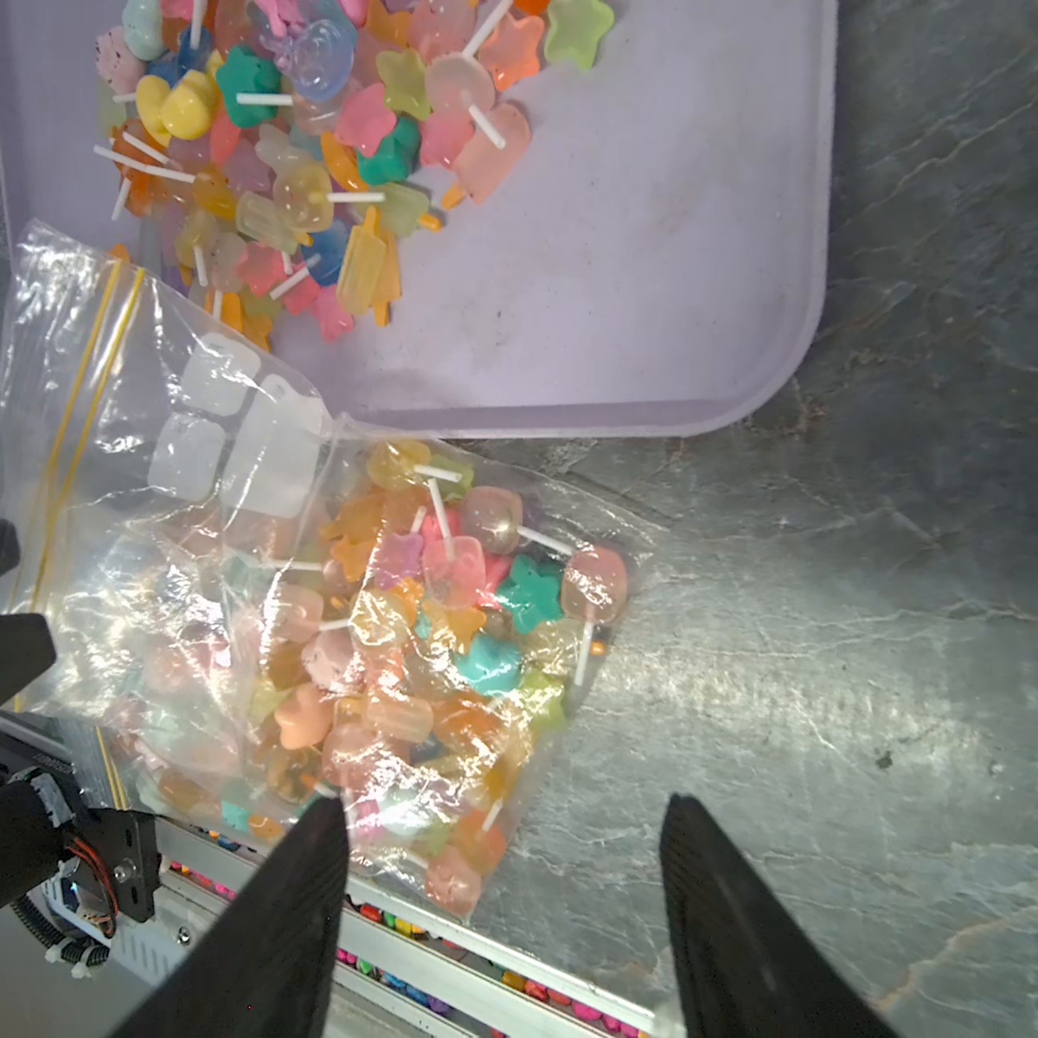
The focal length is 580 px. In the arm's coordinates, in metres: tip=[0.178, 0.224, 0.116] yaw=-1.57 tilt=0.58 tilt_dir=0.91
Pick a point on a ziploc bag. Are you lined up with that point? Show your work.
Ziploc bag: at (405, 657)
Spot straight below the gripper: (650, 638)
Error right in the image ≈ -0.082 m
Error up in the image ≈ -0.013 m
Image right, in the arm's axes = (cos(yaw), sin(yaw)) = (cos(-1.57), sin(-1.57)) = (0.001, -1.000)
Image up, in the arm's axes = (-sin(yaw), cos(yaw)) = (1.000, 0.001)
Move = error right * image right + error up * image up = -0.082 * (0.001, -1.000) + (-0.013) * (1.000, 0.001) = (-0.013, 0.082) m
New position = tip + move = (0.178, 0.224) + (-0.013, 0.082) = (0.165, 0.306) m
Distance to move = sqrt((-0.013)^2 + 0.082^2) = 0.083 m
Lined up (within 0.02 m)? 0.083 >= 0.02, so no
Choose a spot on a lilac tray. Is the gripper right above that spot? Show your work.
Lilac tray: at (612, 304)
Spot straight below the gripper: (650, 638)
Error right in the image ≈ -0.015 m
Error up in the image ≈ 0.098 m
Image right, in the arm's axes = (cos(yaw), sin(yaw)) = (cos(-1.57), sin(-1.57)) = (0.001, -1.000)
Image up, in the arm's axes = (-sin(yaw), cos(yaw)) = (1.000, 0.001)
Move = error right * image right + error up * image up = -0.015 * (0.001, -1.000) + 0.098 * (1.000, 0.001) = (0.098, 0.015) m
New position = tip + move = (0.178, 0.224) + (0.098, 0.015) = (0.276, 0.239) m
Distance to move = sqrt(0.098^2 + 0.015^2) = 0.099 m
Lined up (within 0.02 m)? 0.099 >= 0.02, so no
